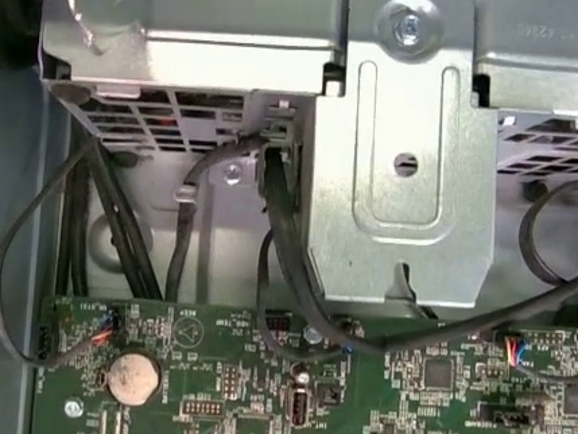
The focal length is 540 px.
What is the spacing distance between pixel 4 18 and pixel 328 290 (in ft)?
0.375

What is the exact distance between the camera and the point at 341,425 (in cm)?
21.5

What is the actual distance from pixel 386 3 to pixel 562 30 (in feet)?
0.157

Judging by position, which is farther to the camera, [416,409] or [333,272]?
[416,409]

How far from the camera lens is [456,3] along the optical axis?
148mm

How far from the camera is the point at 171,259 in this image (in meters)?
0.228

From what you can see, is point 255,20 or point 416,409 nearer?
point 255,20

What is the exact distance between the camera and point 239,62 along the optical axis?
0.142 metres

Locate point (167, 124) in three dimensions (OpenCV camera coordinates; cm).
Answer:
(-4.1, -3.1, 18.0)

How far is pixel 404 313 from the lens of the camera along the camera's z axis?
230 mm

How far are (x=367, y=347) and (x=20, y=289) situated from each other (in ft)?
0.423

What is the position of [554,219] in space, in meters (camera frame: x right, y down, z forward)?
(0.117, 0.001, 0.250)

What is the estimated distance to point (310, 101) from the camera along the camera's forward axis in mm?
146

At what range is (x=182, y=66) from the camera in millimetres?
140

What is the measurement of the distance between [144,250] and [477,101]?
0.458 feet

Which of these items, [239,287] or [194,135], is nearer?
[194,135]

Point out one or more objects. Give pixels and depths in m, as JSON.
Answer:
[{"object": "coin battery", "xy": [132, 380], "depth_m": 0.201}, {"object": "green motherboard", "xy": [205, 411], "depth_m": 0.209}]

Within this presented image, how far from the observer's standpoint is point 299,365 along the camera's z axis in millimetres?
212
